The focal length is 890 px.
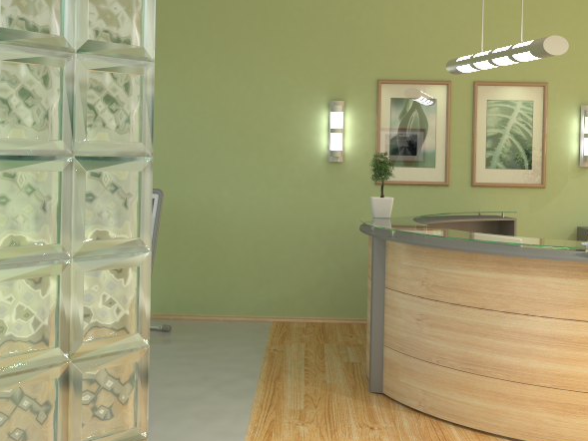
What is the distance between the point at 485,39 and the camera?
27.2 ft

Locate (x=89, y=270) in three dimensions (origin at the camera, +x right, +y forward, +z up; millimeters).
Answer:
(-406, 1764, -99)

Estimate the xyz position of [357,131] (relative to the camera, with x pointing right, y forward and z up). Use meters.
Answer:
(0.61, 8.39, 0.85)

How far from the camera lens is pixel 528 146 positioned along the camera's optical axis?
330 inches

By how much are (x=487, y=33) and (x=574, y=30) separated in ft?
2.68

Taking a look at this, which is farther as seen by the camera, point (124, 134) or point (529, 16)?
point (529, 16)

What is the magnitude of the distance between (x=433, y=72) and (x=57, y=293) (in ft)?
23.0

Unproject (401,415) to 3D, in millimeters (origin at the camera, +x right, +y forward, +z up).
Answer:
(668, 5578, -1206)

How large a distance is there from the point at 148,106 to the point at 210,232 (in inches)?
263

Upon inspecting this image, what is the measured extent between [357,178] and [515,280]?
3.50 m

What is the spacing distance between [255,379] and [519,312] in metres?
2.12

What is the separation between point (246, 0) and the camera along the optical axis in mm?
8314

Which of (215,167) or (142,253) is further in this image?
(215,167)

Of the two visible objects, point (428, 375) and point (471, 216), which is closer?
point (428, 375)

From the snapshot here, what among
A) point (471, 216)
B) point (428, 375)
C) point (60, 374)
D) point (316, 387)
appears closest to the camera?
point (60, 374)

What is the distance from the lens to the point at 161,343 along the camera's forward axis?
7466mm

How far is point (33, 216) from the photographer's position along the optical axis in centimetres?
166

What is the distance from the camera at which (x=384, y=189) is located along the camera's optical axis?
8427 millimetres

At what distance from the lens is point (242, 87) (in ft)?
27.5

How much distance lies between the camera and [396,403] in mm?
5840

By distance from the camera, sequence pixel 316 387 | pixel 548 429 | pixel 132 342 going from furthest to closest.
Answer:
pixel 316 387, pixel 548 429, pixel 132 342

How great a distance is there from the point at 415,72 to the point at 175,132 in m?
2.36

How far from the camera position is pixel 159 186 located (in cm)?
847
